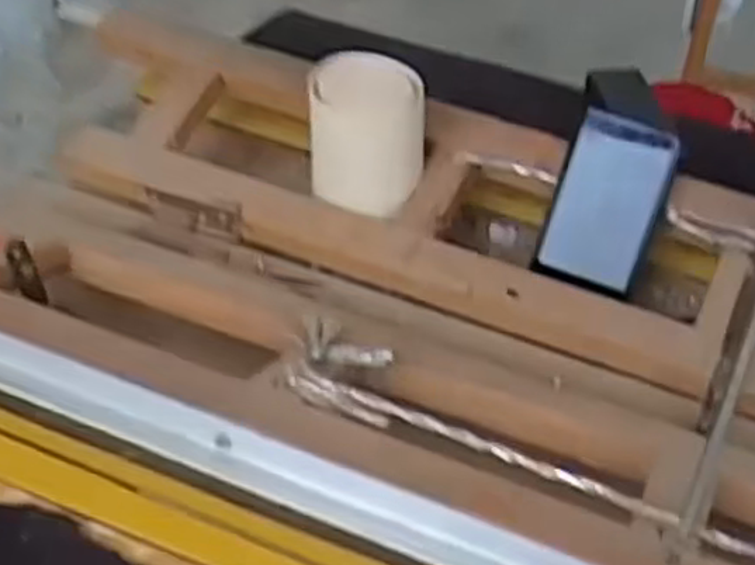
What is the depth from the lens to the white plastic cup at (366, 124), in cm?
63.6
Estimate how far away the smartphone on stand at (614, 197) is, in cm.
63.7
